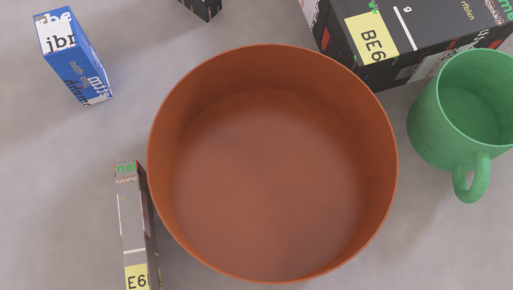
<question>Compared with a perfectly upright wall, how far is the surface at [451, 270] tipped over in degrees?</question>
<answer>90</answer>
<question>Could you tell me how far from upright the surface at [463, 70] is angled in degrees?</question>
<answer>0</answer>
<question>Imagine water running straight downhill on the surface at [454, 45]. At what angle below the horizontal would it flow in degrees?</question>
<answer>90</answer>
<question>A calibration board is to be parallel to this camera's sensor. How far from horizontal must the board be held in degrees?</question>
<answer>19</answer>
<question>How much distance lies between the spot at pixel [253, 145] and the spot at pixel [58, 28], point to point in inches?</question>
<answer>6.7</answer>
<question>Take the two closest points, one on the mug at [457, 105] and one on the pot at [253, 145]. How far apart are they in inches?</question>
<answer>1.5</answer>
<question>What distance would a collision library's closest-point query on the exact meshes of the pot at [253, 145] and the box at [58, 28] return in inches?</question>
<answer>2.6</answer>
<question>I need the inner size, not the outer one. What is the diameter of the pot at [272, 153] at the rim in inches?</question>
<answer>6.7</answer>
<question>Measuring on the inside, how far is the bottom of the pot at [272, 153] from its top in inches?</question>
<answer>2.6</answer>
